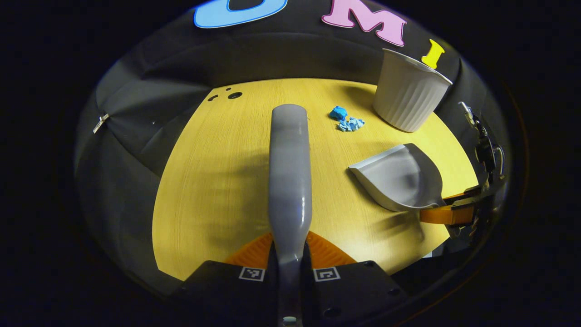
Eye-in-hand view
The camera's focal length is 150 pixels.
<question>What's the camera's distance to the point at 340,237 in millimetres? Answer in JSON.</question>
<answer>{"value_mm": 192}</answer>
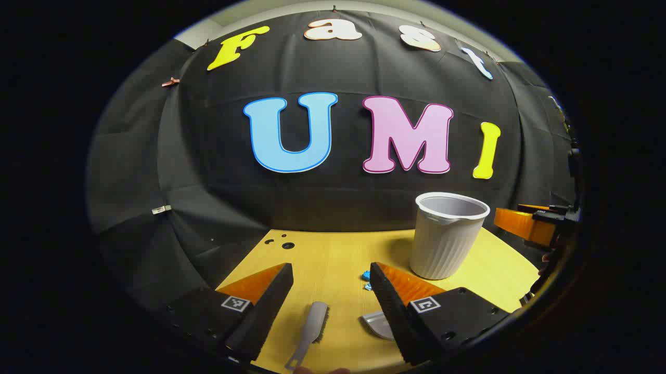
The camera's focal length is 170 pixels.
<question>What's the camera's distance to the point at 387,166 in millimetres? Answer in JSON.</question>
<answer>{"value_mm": 555}</answer>
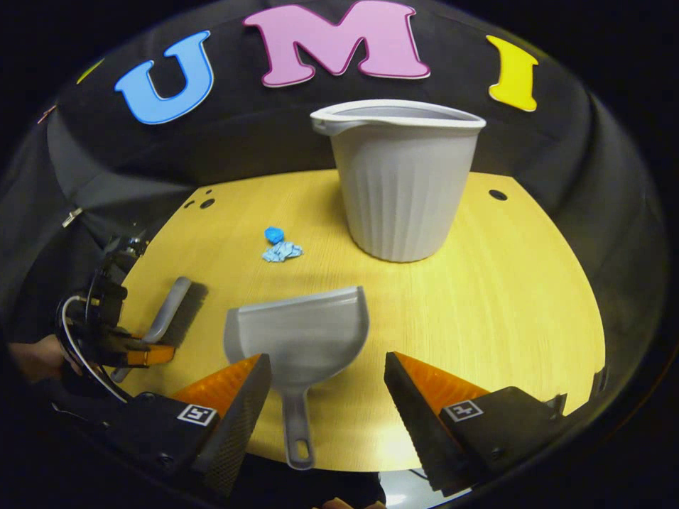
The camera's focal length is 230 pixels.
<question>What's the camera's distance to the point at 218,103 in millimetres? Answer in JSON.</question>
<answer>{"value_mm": 379}</answer>
